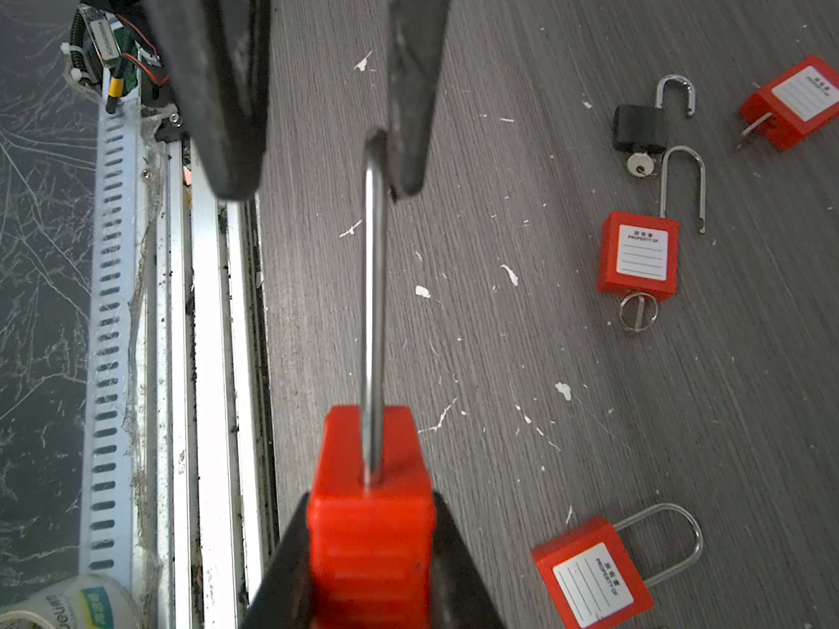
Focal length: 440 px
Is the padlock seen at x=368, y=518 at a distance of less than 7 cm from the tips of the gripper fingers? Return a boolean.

true

